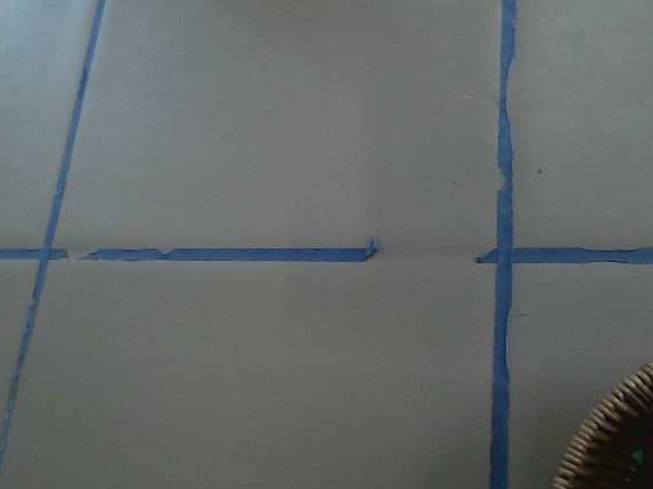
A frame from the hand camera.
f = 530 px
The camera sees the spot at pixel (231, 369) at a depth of 387 mm.
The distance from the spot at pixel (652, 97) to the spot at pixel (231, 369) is 338 mm.
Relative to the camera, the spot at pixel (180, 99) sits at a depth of 476 mm.
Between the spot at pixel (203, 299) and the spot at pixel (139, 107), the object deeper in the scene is the spot at pixel (139, 107).
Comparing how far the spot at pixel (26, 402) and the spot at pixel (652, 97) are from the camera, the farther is the spot at pixel (26, 402).
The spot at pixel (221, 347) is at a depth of 394 mm.
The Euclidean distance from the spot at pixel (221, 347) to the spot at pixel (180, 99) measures 229 mm.
